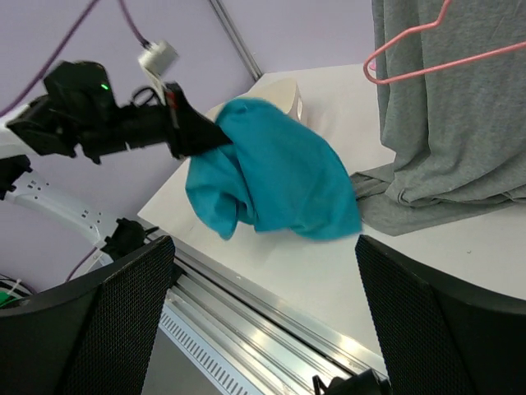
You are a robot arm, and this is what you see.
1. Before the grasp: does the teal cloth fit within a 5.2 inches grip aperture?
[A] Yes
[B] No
B
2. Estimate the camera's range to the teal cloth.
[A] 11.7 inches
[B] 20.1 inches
B
